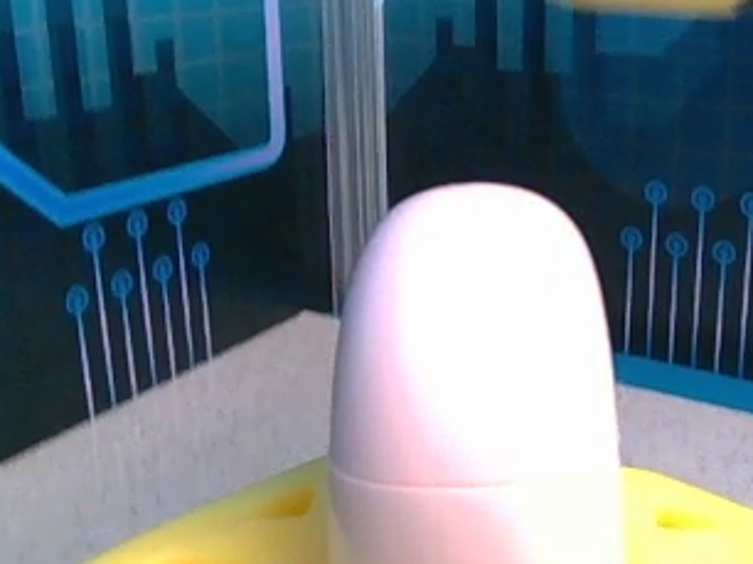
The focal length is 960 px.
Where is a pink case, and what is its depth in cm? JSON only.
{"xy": [478, 491], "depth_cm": 5.8}
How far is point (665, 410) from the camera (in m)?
0.66
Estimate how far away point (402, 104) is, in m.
0.83
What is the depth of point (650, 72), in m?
0.71
